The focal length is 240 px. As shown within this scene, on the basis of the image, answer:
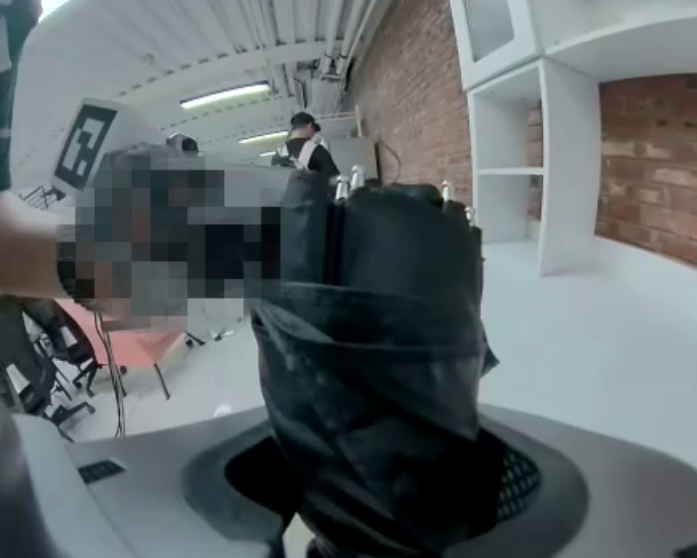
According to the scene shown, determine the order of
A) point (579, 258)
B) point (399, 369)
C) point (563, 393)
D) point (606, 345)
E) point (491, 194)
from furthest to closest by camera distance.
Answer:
point (491, 194) > point (579, 258) > point (606, 345) > point (563, 393) > point (399, 369)

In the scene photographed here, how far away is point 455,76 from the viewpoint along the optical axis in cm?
96.1

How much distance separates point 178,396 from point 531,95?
226.6 cm

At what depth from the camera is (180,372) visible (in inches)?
61.92

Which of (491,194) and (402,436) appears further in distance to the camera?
(491,194)

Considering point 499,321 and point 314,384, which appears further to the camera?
point 499,321

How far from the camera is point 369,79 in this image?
2.299 meters

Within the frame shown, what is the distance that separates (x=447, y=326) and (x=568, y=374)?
1.041ft

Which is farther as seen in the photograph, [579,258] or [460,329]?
[579,258]

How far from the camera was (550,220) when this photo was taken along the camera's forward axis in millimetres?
423

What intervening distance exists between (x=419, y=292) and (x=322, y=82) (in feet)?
13.700

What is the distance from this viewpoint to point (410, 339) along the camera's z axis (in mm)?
67

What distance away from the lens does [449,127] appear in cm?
115.9

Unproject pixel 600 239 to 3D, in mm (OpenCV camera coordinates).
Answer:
(671, -115, 440)

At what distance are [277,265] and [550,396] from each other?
0.326 meters

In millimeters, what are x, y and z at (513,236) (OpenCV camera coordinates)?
(569, -154, 714)

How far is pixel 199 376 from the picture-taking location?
1.509m

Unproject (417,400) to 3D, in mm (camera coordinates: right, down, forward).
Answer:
(20, 37, 65)

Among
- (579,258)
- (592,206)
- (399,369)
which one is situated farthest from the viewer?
(579,258)

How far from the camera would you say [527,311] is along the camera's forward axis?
0.364m

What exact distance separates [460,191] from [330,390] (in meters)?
1.411

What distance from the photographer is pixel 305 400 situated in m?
0.069

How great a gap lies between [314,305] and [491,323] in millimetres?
396
